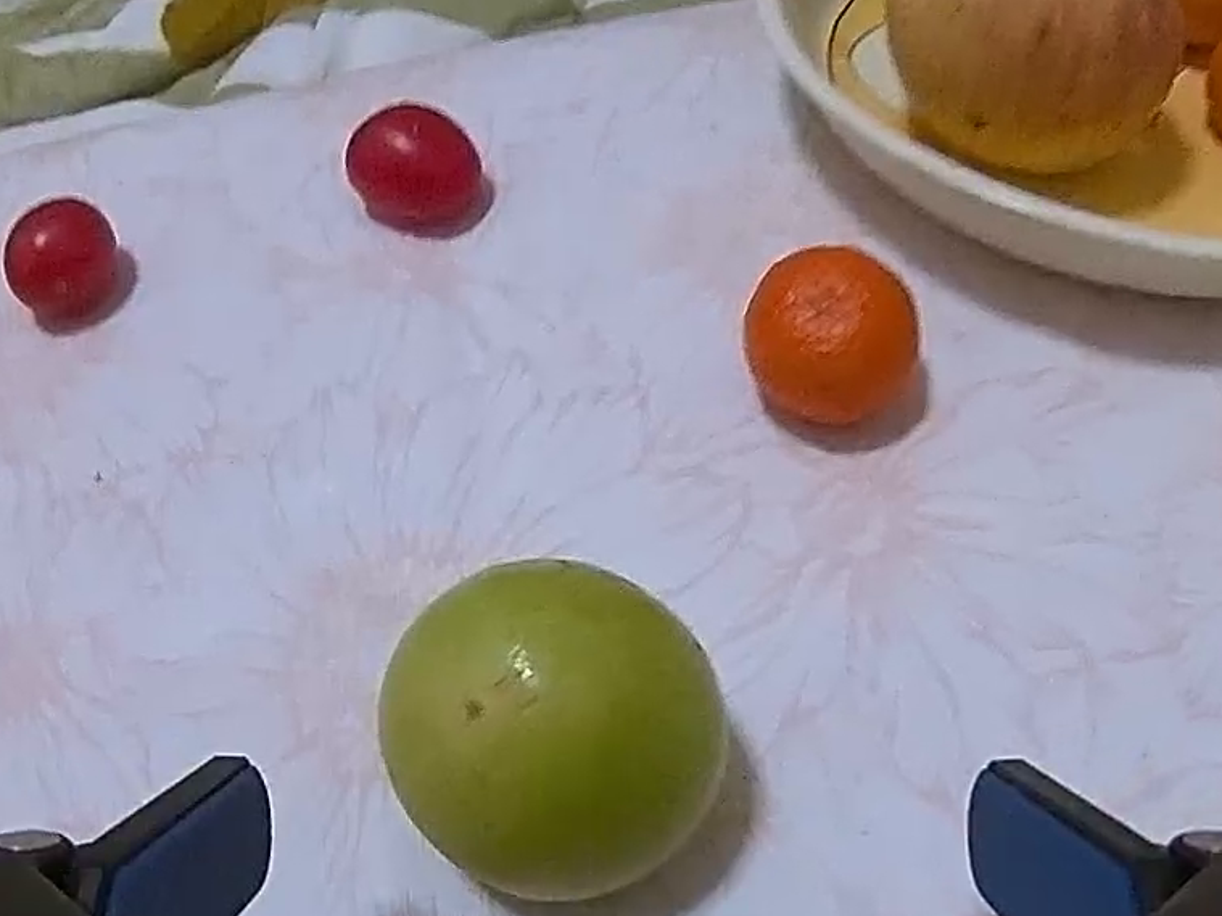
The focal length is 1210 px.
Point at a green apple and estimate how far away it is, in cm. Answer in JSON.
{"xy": [551, 731], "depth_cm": 16.2}
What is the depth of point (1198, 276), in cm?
23.3
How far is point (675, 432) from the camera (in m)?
0.25
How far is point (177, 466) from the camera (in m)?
0.26
